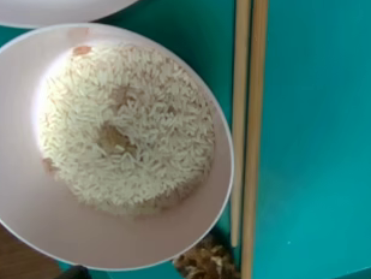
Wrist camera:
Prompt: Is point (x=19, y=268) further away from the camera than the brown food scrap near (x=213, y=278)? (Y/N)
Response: Y.

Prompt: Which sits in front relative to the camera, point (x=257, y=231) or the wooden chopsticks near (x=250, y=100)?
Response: The wooden chopsticks near (x=250, y=100).

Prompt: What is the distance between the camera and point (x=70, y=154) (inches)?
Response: 8.4 in.

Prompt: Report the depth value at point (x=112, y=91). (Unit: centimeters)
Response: 19.9 cm.

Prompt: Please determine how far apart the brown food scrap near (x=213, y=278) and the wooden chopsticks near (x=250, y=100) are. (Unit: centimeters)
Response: 10.8 cm.

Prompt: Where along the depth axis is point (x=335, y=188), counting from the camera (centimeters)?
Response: 22.3 cm.

